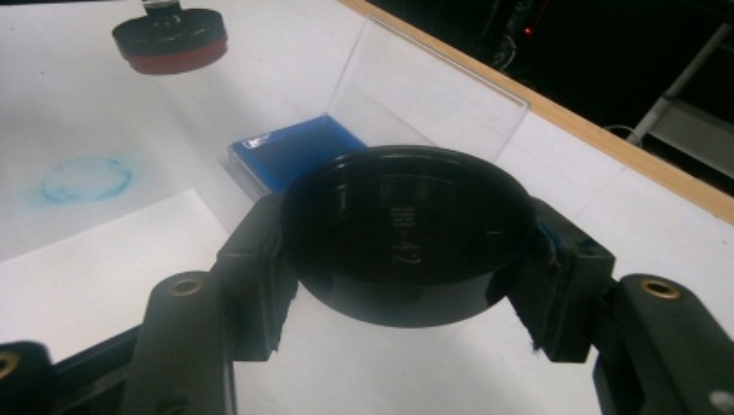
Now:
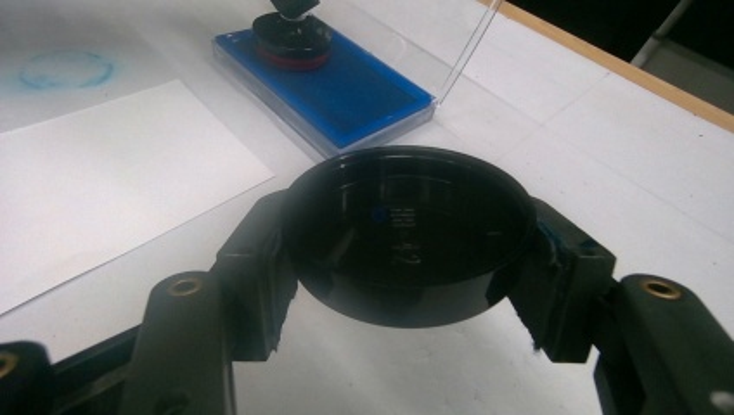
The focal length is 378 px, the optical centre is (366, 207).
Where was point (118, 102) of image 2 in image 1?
[132, 217]
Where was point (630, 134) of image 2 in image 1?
[650, 241]
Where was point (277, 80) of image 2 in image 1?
hidden
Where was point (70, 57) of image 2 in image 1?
[91, 165]
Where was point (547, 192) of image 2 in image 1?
hidden
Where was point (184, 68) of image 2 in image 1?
[199, 174]
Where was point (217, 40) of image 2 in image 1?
[233, 147]
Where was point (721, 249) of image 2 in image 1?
out of view
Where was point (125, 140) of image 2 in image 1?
[135, 263]
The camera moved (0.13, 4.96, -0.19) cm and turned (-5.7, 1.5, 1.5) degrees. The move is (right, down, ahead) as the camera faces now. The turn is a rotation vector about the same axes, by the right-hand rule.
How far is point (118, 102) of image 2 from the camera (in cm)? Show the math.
Match in image 1: (132, 217)
Lens distortion: small
Without the rotation = (132, 217) rotated by (5.7, -1.5, -1.5) degrees = (118, 186)
Disparity in y = 186 - 102 = 84 px
Pixels from centre = 186 - 207 = -21 px
Depth = (focal length · move down - pixels from centre · move ahead) / disparity = (378 · 4.96 - (-21) · (-0.19)) / 84 = (1874.88 - 3.99) / 84 = 1870.89 / 84 = 22.3 cm
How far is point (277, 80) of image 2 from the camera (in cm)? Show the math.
Match in image 1: hidden, so can't triangulate
Depth by eye ≈ 23.4 cm
